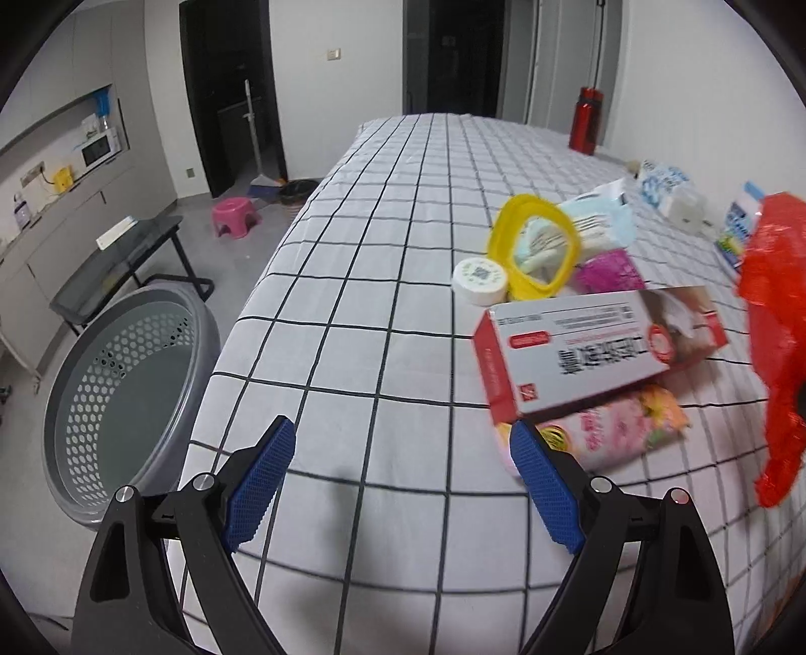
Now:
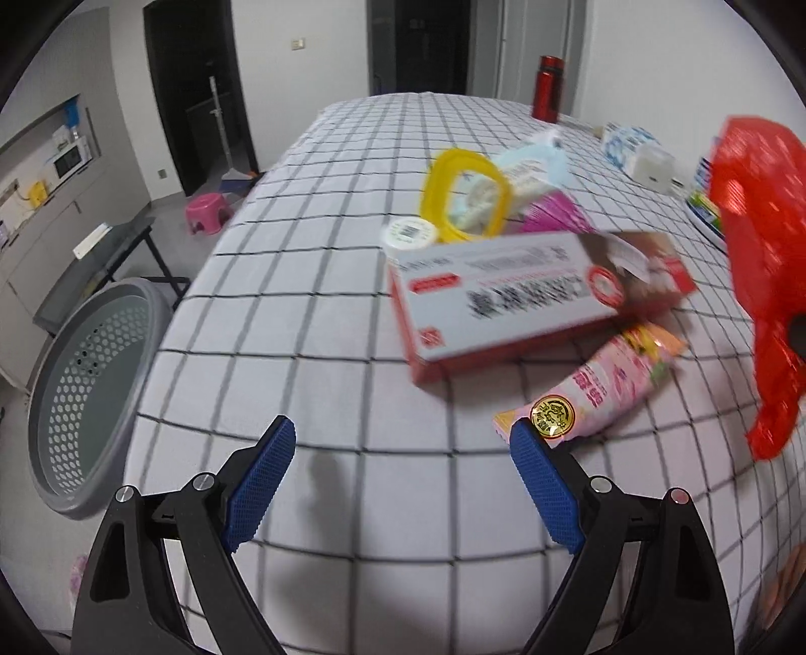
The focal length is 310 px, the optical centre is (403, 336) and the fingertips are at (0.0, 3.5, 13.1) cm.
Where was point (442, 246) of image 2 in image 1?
[532, 302]
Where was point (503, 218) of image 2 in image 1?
[570, 268]
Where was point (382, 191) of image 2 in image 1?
[441, 223]
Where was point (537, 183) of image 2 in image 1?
[604, 238]
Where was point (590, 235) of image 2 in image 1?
[647, 292]
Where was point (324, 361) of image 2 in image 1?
[405, 402]
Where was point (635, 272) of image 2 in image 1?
[683, 329]
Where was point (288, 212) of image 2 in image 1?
[347, 235]
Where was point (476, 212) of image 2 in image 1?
[541, 257]
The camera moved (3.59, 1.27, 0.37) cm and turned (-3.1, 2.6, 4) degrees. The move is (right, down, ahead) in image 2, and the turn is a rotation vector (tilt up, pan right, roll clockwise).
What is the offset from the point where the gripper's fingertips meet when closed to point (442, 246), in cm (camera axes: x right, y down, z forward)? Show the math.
Same point in image 1: (532, 302)
Lens distortion: too large to triangulate
Depth ≈ 13.6 cm
Right of the camera ≈ 1.8 cm
Down from the camera ≈ -4.1 cm
From the fingertips = (right, down, depth) - fingertips = (1.8, -4.1, 13.6) - (0.0, 3.5, 13.1) = (1.8, -7.6, 0.5) cm
Between the fingers? no
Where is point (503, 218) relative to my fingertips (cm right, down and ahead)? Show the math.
Same point in image 1: (570, 268)
Lens distortion: too large to triangulate
Depth ≈ 17.3 cm
Right of the camera ≈ 6.1 cm
Down from the camera ≈ -7.3 cm
From the fingertips = (right, down, depth) - fingertips = (6.1, -7.3, 17.3) - (0.0, 3.5, 13.1) = (6.1, -10.8, 4.2) cm
Between the fingers? no
